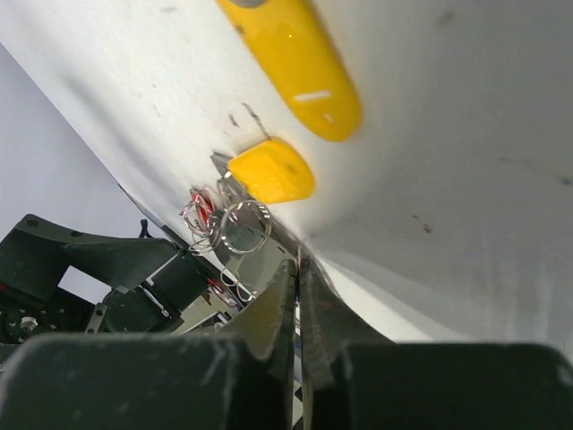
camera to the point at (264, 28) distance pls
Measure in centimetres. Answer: 7.6 centimetres
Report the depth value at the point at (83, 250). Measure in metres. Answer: 0.309 metres
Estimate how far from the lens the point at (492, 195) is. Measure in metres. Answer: 0.065 metres
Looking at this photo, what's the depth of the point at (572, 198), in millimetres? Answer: 54 millimetres
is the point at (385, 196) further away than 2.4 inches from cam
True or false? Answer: True
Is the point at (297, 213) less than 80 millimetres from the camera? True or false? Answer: False
